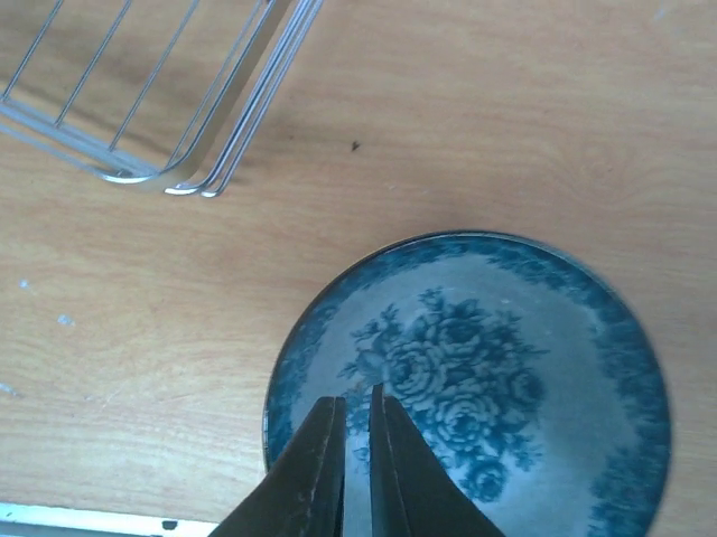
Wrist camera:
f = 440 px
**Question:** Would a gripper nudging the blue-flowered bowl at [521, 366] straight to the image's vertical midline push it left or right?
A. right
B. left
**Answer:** B. left

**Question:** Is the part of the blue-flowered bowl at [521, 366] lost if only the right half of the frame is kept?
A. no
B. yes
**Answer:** A. no

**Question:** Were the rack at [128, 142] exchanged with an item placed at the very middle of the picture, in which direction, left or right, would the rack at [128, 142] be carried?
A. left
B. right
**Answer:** B. right

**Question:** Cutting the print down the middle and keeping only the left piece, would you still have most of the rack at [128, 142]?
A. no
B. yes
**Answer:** B. yes

